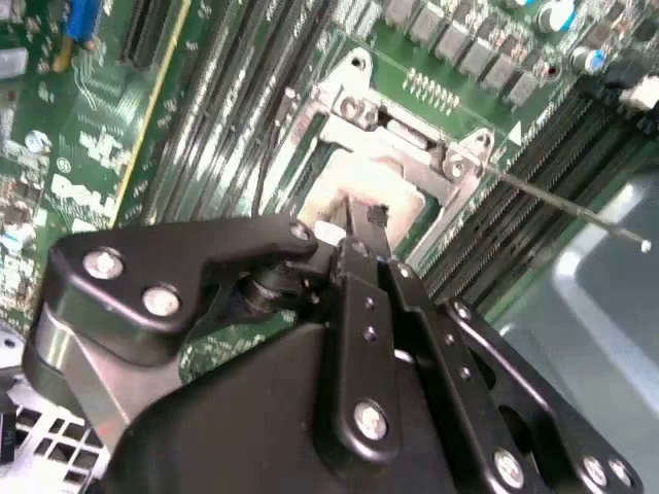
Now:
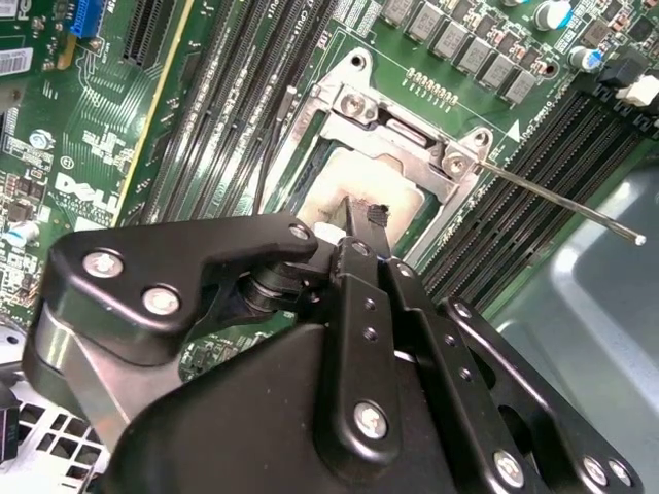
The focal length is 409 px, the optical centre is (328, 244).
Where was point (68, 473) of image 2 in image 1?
[66, 478]
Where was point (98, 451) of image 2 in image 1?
[96, 455]
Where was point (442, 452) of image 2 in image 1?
on the gripper
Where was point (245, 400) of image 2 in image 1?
on the gripper
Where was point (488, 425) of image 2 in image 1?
on the gripper
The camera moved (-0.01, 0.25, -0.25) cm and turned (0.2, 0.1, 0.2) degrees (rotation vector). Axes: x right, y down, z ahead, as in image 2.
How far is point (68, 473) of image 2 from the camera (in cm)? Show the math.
In image 1: (66, 478)
Lens distortion: small
Without the rotation = (66, 478) rotated by (-0.2, -0.1, -0.2) degrees = (65, 481)
Parallax in y = 481 − 473 = 8 px, too small to triangulate
Depth ≈ 22.1 cm
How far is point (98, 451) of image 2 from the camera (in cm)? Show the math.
In image 1: (96, 455)
Lens distortion: small
Without the rotation = (96, 455) rotated by (-0.2, -0.1, -0.2) degrees = (95, 458)
Parallax in y = 458 − 451 = 7 px, too small to triangulate
Depth ≈ 23.7 cm
